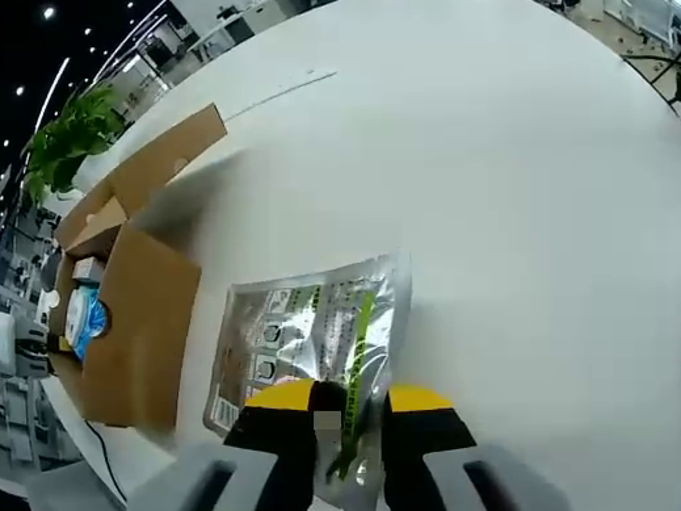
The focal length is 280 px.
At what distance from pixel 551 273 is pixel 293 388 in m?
0.150

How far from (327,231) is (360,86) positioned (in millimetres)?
192

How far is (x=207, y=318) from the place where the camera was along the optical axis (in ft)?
0.673

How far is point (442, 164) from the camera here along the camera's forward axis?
0.608 ft

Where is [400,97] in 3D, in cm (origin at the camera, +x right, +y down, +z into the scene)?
(5.9, -15.5, 23.6)

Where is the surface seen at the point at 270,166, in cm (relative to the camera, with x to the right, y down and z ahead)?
(-6.9, -8.8, 25.8)

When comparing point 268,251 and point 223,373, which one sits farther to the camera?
point 268,251

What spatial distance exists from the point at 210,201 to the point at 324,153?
0.453ft

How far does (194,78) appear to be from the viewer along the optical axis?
2.330 ft

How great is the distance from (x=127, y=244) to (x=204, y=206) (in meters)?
0.128

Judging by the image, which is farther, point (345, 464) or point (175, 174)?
point (175, 174)

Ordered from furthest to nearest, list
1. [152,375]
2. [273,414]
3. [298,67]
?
[298,67] → [152,375] → [273,414]

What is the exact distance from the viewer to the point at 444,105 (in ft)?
0.694

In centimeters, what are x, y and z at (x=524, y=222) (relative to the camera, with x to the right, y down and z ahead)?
(11.5, -2.1, 14.5)

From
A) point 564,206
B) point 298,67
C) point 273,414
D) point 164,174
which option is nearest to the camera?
point 273,414

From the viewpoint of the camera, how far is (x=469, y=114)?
198 mm

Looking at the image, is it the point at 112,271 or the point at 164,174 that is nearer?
the point at 112,271

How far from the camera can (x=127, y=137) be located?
812mm

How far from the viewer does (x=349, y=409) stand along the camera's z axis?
0.315ft

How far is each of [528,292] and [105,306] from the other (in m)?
0.265

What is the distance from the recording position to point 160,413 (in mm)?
160

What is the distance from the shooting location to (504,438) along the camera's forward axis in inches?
3.98

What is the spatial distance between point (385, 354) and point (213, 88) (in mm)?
671
